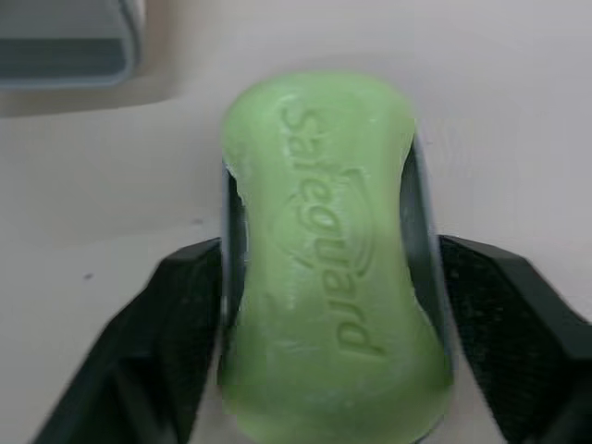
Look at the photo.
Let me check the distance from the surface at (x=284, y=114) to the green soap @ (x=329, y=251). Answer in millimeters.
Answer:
33 mm
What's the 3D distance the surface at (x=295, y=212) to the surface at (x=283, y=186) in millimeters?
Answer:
7 mm
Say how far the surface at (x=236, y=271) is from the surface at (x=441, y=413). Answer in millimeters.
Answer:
56 mm
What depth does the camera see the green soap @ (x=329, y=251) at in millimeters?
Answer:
75 mm
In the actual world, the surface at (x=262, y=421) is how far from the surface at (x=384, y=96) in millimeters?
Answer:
78 mm
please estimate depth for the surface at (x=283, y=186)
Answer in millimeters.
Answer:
80 mm
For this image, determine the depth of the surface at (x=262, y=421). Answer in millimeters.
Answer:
72 mm
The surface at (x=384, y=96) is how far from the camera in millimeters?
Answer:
89 mm
